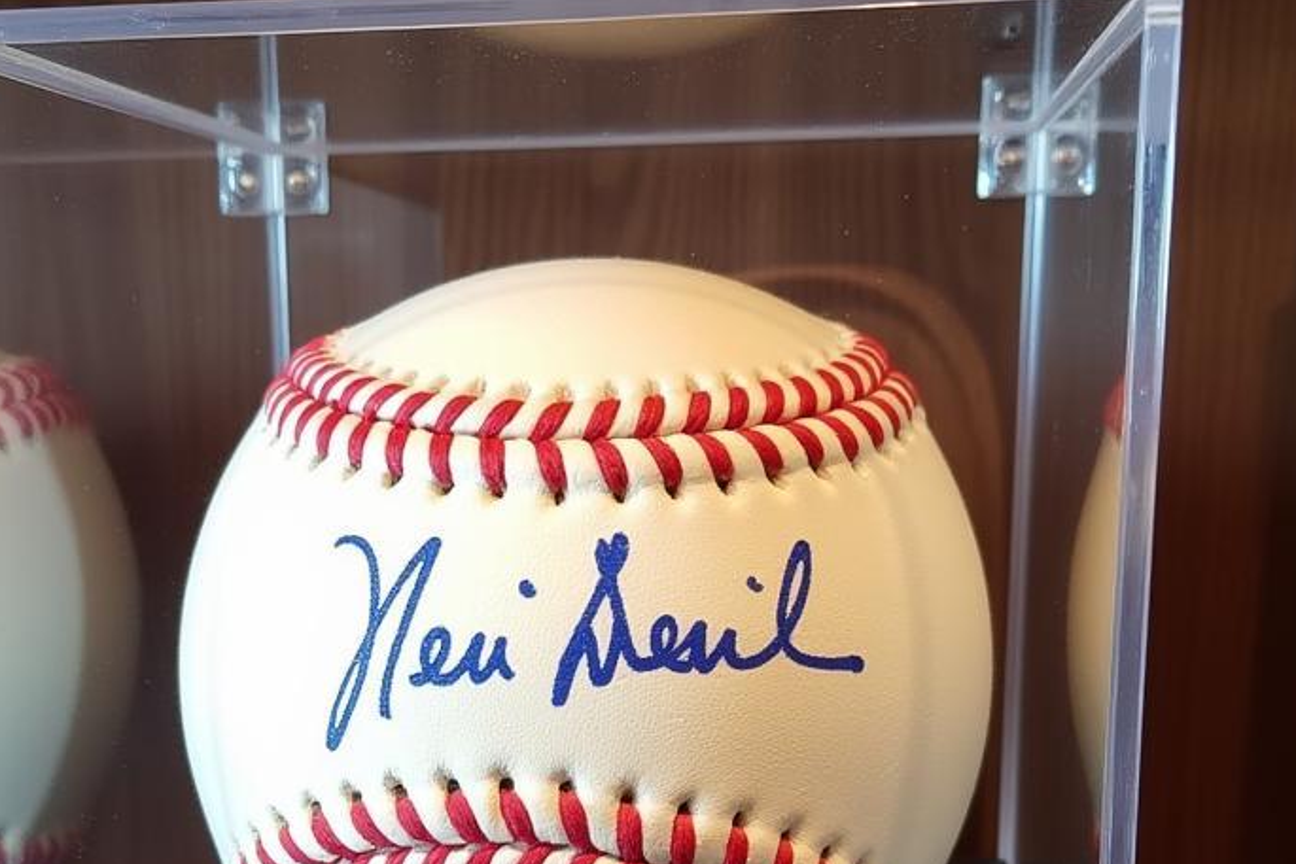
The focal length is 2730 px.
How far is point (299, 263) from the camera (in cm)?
31.2
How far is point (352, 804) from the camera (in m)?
0.226
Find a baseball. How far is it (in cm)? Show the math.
Position in the image: (589, 660)
Opposite edges: (182, 702), (990, 621)
Apparent size = sqrt((990 - 182)^2 + (702 - 621)^2) = 812 px
Physical size: about 6.7 cm
Depth = focal length * physical size / apparent size = 2730 * 6.7 / 812 = 22.5 cm
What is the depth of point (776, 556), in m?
0.222
